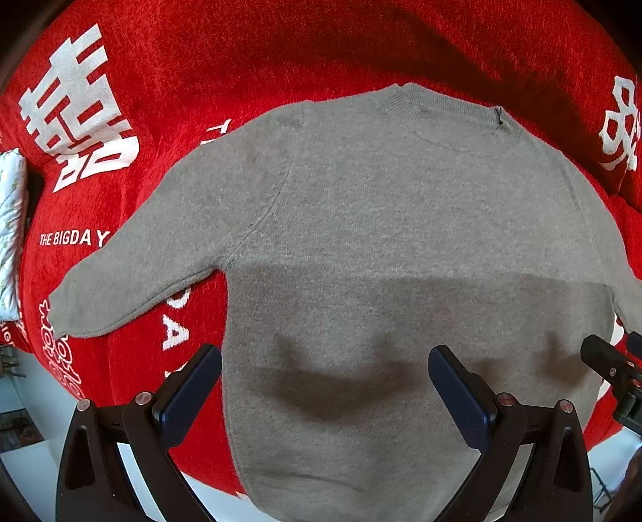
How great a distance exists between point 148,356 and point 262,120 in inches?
10.70

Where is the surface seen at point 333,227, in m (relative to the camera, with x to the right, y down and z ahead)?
(0.008, -0.035, 0.192)

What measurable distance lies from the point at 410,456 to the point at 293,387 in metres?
0.111

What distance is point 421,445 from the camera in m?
0.148

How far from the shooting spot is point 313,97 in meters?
0.227

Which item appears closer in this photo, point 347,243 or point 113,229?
point 347,243

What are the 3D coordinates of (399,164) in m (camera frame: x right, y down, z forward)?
(0.068, -0.096, 0.198)

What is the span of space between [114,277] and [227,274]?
0.178 metres

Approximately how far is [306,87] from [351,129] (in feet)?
0.277

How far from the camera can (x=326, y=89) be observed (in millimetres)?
221

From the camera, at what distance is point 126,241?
0.228 meters

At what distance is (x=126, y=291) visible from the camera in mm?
210

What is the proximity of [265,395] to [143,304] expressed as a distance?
0.498 feet

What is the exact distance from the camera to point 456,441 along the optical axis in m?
0.145

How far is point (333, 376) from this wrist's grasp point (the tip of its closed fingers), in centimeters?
5.4

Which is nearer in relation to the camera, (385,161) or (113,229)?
(385,161)

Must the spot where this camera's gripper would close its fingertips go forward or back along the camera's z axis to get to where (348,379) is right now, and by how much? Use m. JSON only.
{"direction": "forward", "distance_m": 0.035}

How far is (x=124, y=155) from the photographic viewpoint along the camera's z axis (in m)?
0.275

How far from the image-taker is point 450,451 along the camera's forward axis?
143 mm

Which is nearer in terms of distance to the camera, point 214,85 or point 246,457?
point 246,457

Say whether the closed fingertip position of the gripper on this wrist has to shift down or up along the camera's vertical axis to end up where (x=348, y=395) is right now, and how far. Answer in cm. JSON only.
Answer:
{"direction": "down", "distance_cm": 5.3}

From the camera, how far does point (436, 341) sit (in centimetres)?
16.5

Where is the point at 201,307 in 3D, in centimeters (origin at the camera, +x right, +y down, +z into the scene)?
(-10.4, 3.0, 19.4)

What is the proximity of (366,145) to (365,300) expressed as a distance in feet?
0.457

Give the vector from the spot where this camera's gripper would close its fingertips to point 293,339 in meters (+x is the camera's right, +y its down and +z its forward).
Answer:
(-0.021, 0.014, 0.045)
